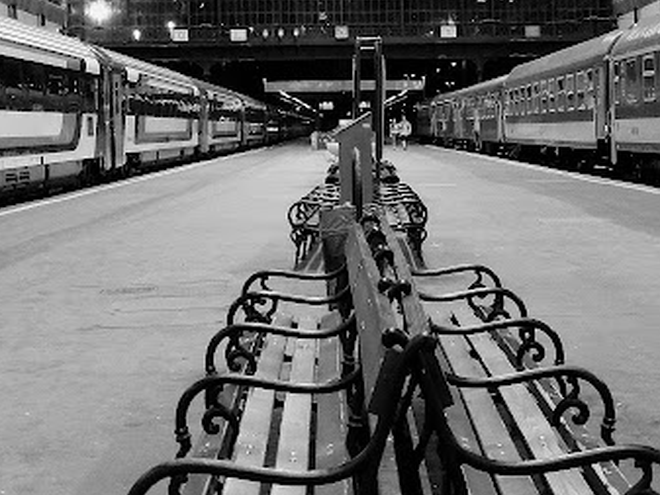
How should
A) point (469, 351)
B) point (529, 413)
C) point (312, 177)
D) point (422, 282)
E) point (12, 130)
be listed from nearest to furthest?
1. point (529, 413)
2. point (469, 351)
3. point (422, 282)
4. point (12, 130)
5. point (312, 177)

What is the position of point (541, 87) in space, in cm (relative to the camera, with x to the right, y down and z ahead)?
(701, -534, 4156)

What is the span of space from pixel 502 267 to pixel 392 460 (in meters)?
7.15

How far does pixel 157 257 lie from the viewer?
542 inches

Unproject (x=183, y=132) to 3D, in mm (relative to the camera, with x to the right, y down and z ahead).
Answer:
(-5647, -4447, 48085)

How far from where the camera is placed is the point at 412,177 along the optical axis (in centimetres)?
3254

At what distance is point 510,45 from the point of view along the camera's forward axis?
209 ft

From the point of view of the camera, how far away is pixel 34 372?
7.62m

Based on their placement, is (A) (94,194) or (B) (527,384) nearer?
(B) (527,384)

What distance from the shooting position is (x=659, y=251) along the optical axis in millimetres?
13518

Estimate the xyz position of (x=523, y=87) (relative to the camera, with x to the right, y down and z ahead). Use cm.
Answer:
(705, -585, 4556)

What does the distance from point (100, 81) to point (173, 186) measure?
4411mm

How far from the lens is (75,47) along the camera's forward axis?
97.6 feet

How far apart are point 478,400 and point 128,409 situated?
2.13 meters

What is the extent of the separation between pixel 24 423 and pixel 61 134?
22259 millimetres

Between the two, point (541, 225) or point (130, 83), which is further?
point (130, 83)

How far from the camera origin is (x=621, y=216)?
719 inches

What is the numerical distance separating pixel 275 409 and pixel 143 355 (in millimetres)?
2430

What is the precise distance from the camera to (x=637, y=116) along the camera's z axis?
28.3m

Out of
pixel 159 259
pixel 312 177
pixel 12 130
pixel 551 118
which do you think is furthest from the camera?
pixel 551 118

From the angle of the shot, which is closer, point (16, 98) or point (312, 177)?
point (16, 98)

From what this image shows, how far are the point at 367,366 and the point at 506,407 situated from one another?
2.55 ft

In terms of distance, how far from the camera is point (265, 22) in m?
67.5
